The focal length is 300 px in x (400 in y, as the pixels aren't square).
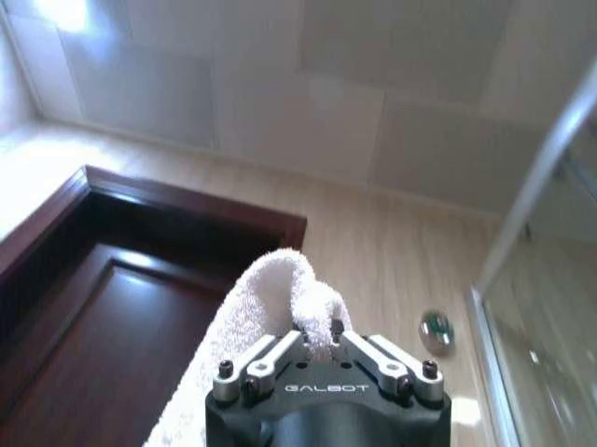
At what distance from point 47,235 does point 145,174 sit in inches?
13.13

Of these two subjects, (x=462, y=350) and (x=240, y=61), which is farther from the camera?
(x=240, y=61)

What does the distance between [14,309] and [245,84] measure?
84.1cm

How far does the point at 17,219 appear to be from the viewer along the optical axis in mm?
948

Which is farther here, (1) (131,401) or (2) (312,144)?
(2) (312,144)

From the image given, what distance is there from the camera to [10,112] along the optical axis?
1.197 m

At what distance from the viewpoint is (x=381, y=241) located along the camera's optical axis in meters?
1.003

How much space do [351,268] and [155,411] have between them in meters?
0.600

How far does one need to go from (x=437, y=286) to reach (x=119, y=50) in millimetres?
1251

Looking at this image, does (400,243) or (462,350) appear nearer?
(462,350)

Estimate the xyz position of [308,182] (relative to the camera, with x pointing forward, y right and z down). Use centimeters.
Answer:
(115.6, 2.7, -13.1)

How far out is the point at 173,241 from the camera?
104.6 centimetres

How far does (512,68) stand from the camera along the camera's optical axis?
0.876 m

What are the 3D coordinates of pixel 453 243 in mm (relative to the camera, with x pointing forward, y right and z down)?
(1024, 520, 39)

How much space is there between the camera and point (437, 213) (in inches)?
43.61

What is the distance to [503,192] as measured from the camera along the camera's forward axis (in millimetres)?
1056

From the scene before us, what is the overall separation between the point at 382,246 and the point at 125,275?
33.19 inches

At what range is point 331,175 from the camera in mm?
1163

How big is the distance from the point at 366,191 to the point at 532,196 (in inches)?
21.56

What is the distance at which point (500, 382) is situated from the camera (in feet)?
2.311

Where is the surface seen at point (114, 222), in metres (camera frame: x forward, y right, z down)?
(1.056, -0.658, -0.017)
